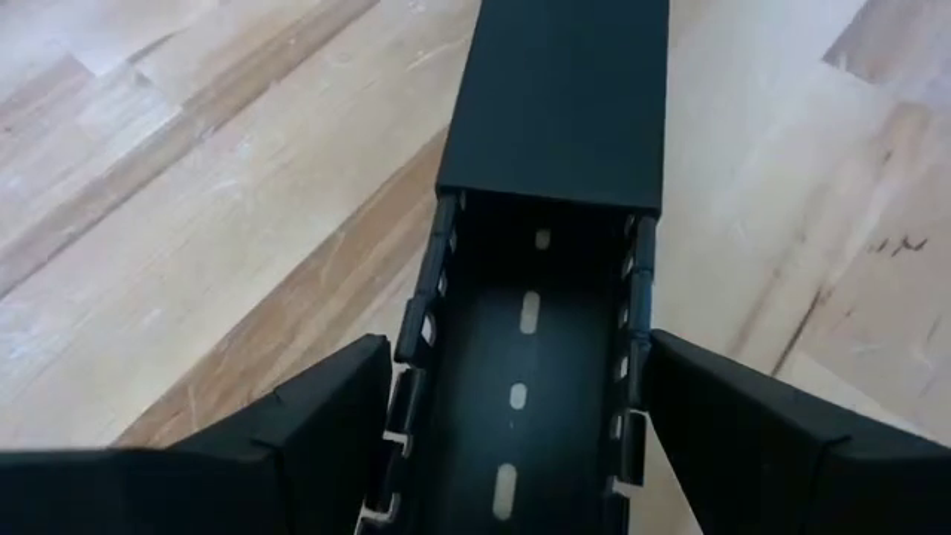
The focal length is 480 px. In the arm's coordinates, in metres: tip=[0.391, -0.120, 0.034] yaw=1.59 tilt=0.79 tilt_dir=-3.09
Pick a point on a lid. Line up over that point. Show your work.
Lid: pixel (557, 89)
Spot straight below the gripper: (523, 357)
Error right in the picture ≈ 0.009 m
Error up in the picture ≈ 0.055 m
Picture right, in the arm's axes = (cos(yaw), sin(yaw)) = (cos(1.59), sin(1.59)) = (-0.019, 1.000)
Picture up, in the arm's axes = (-sin(yaw), cos(yaw)) = (-1.000, -0.019)
Move = error right * picture right + error up * picture up = 0.009 * (-0.019, 1.000) + 0.055 * (-1.000, -0.019) = (-0.055, 0.008) m
New position = tip + move = (0.391, -0.120) + (-0.055, 0.008) = (0.336, -0.112) m
Distance to move = sqrt((-0.055)^2 + 0.008^2) = 0.056 m
Lined up to begin with (within 0.02 m)? 0.056 >= 0.02, so no
